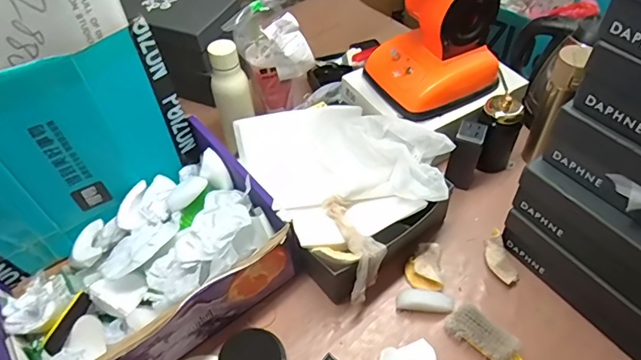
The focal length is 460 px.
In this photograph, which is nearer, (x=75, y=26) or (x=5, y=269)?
(x=75, y=26)

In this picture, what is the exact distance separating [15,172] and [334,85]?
0.57m

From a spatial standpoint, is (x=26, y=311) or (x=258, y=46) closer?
(x=26, y=311)

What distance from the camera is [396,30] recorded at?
1.25 metres

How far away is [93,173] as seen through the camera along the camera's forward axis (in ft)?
2.37

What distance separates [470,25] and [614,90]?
12.85 inches

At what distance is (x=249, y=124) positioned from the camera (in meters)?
0.81

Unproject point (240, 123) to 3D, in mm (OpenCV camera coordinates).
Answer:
(-138, -97, 801)

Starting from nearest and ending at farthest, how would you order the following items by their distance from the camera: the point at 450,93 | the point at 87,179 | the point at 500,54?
the point at 87,179, the point at 450,93, the point at 500,54

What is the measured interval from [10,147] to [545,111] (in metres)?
0.84

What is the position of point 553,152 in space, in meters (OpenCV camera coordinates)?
(0.321, -0.038, 0.614)

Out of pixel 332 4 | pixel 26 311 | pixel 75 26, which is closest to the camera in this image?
pixel 75 26

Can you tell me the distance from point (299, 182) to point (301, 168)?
0.03 m

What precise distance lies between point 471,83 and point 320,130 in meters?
0.29

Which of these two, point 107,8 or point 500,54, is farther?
point 500,54

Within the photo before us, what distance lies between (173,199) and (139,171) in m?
0.09

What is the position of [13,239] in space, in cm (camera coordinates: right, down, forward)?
(-46.2, 9.1, 71.9)

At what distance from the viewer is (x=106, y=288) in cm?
66.8

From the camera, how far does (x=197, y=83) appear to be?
38.12 inches

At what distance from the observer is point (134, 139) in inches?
29.07

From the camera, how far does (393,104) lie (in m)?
0.83

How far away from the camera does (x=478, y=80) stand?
0.83 meters

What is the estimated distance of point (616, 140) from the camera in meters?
0.53
